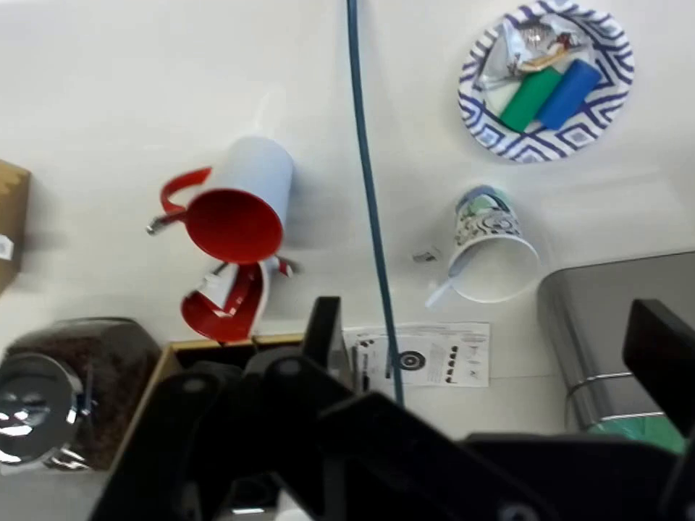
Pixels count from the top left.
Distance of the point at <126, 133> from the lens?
approximately 22.3 inches
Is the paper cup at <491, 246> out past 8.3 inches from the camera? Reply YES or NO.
YES
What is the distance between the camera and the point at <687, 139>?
approximately 20.4 inches
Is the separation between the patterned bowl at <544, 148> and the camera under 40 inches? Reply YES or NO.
YES
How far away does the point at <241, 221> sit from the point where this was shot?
approximately 20.8 inches
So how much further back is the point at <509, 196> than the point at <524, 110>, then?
approximately 3.5 inches
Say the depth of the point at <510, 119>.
approximately 19.6 inches
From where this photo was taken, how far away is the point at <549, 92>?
approximately 18.8 inches
